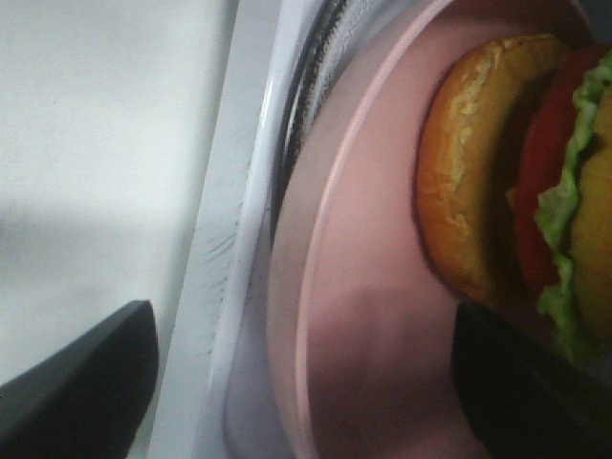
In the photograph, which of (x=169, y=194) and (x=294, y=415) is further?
(x=169, y=194)

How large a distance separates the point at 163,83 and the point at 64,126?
3.5cm

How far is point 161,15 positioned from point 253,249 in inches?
3.29

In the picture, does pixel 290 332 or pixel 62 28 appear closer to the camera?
pixel 290 332

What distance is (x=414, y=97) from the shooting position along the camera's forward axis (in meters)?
0.16

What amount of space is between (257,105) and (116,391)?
86 millimetres

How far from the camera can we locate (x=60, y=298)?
0.497ft

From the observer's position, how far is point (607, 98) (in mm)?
130

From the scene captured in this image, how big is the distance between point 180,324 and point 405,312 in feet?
0.28

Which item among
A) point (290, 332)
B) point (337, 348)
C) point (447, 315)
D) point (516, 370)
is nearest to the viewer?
point (516, 370)

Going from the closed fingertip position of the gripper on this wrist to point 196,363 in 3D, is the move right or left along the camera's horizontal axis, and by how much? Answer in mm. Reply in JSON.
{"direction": "left", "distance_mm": 34}

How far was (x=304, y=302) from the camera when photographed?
10.9 centimetres

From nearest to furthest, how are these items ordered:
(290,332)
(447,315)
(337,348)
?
(290,332) < (337,348) < (447,315)

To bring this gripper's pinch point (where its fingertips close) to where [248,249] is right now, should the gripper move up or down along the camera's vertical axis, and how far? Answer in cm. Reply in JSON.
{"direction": "up", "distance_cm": 2.0}

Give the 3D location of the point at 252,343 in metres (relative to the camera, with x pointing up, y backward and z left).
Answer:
(-0.043, -0.154, 0.017)

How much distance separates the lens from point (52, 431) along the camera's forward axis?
0.07 meters

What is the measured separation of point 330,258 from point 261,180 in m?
0.04

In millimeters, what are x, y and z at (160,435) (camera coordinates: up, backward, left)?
(-74, -158, 48)

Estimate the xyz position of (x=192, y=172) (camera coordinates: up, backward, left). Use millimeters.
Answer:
(14, -174, 41)

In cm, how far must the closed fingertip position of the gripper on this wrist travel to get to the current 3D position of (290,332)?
0.9

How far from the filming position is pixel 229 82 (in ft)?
0.52

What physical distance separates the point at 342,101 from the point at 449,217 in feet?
0.20

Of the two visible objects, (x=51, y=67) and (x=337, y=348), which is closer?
(x=51, y=67)

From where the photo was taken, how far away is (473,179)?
15.5cm

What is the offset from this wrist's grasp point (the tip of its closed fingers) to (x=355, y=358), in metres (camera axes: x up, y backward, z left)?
(-0.021, -0.049, -0.017)

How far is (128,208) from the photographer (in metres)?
0.16

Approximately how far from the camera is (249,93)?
0.15m
